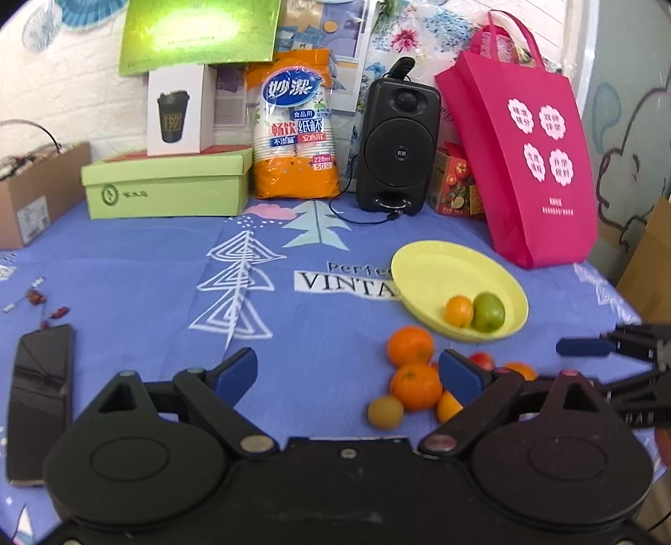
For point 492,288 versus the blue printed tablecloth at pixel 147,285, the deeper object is point 492,288.
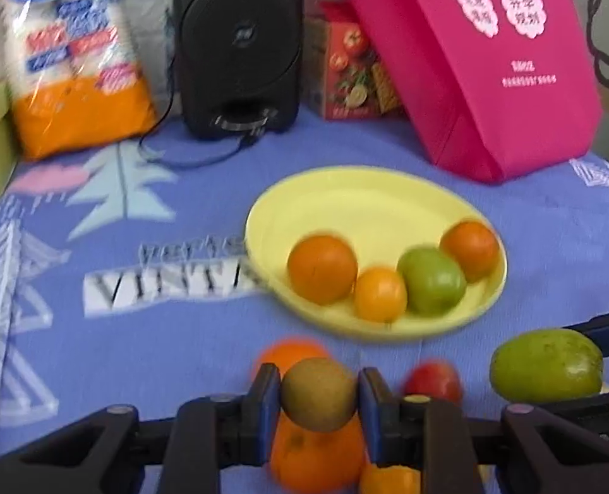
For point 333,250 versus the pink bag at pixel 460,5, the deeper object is the pink bag at pixel 460,5.
